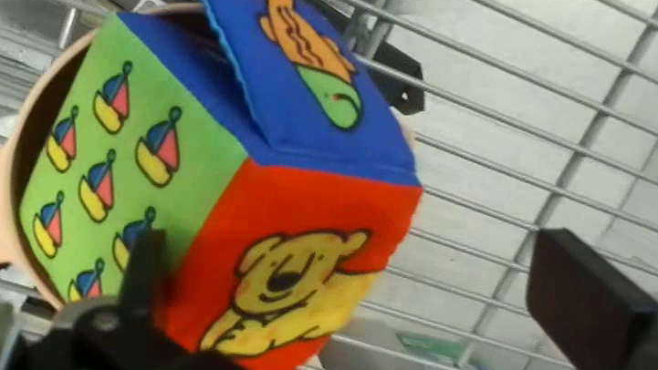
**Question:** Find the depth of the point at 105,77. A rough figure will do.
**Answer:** 19 cm

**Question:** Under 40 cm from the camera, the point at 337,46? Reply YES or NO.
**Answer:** YES

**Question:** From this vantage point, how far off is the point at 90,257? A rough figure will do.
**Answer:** 19 cm

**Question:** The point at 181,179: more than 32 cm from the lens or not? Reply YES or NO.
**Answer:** NO

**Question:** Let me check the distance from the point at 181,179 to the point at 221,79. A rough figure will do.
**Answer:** 3 cm

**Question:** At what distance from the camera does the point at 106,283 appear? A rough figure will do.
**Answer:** 18 cm

